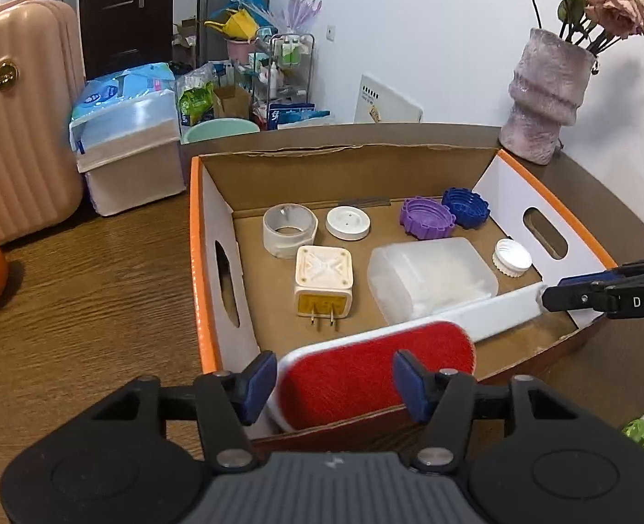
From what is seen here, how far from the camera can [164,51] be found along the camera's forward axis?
3.421 metres

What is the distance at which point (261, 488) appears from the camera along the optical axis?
49mm

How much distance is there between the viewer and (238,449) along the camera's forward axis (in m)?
0.062

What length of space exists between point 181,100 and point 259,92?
2.017 ft

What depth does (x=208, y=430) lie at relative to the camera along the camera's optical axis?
0.068 metres

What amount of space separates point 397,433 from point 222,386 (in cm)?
13.4

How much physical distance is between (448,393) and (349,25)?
1685mm

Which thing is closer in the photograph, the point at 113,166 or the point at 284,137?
the point at 113,166

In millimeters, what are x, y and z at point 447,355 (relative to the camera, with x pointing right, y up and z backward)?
(70, -52, -177)

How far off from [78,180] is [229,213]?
0.162 m

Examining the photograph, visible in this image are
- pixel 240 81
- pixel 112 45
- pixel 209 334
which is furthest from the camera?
pixel 112 45

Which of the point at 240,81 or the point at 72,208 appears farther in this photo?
the point at 240,81

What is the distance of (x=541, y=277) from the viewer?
1.001 feet

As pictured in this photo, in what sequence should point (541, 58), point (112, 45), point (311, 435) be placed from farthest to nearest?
point (112, 45) → point (541, 58) → point (311, 435)

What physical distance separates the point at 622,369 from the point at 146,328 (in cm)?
43.1

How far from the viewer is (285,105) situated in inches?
71.27

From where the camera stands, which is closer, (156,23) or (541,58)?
(541,58)

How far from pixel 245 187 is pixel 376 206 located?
135 millimetres

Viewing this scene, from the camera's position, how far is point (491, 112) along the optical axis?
822mm

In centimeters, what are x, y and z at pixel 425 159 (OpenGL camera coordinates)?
(10.5, 10.7, -33.3)

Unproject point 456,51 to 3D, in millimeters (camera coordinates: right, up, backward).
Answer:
(405, 657, -861)

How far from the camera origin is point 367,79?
1308 millimetres

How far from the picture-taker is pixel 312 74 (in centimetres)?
177.3
